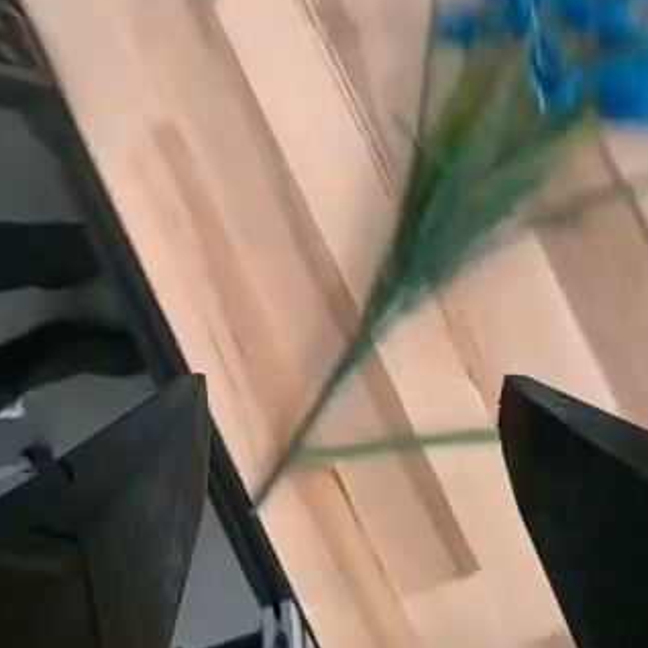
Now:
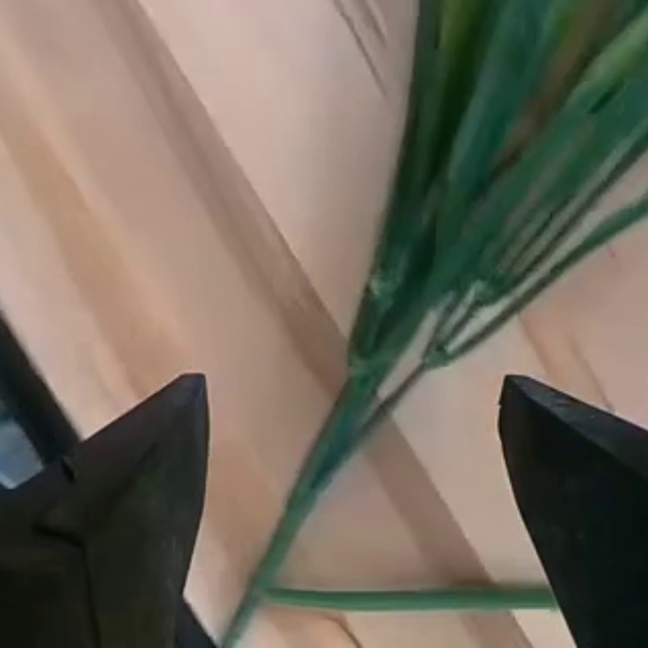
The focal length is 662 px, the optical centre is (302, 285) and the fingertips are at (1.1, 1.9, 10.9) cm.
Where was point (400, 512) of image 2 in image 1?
[373, 399]
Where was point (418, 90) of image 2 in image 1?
[406, 200]
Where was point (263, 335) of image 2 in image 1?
[314, 308]
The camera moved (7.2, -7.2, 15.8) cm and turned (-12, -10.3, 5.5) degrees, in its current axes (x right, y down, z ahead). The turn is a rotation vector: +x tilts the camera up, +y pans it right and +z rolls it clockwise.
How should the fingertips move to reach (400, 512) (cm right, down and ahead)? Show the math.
In image 1: (373, 399)
Lens distortion: small
Without the rotation = (373, 399) rotated by (12, 10.3, -5.5) degrees = (500, 247)
Shift in y = 247 - 512 = -265 px
Pixels from centre = 247 - 285 = -38 px
Depth = (focal length * move down - pixels from centre * move ahead) / shift = (662 * (-7.2) - (-38) * 15.8) / (-265) = (-4766.4 - (-600.4)) / (-265) = -4166 / (-265) = 15.7 cm
Right of the camera = (x - centre x) * depth / focal length = (400 - 302) * 15.7 / 662 = 2.3 cm
Down from the camera = (y - centre y) * depth / focal length = (512 - 285) * 15.7 / 662 = 5.4 cm
Offset = (right, down, depth) - fingertips = (2.3, 5.4, 15.7) - (1.1, 1.9, 10.9) = (1.2, 3.5, 4.8) cm
Between the fingers? no
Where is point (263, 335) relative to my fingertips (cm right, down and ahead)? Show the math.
In image 1: (314, 308)
Lens distortion: small
Without the rotation = (314, 308) rotated by (12, 10.3, -5.5) degrees = (432, 160)
Shift in y = 160 - 335 = -175 px
Pixels from centre = 160 - 285 = -125 px
Depth = (focal length * move down - pixels from centre * move ahead) / shift = (662 * (-7.2) - (-125) * 15.8) / (-175) = (-4766.4 - (-1975)) / (-175) = -2791.4 / (-175) = 16.0 cm
Right of the camera = (x - centre x) * depth / focal length = (263 - 302) * 16.0 / 662 = -0.9 cm
Down from the camera = (y - centre y) * depth / focal length = (335 - 285) * 16.0 / 662 = 1.2 cm
Offset = (right, down, depth) - fingertips = (-0.9, 1.2, 16.0) - (1.1, 1.9, 10.9) = (-2.0, -0.7, 5.1) cm
Between the fingers? no
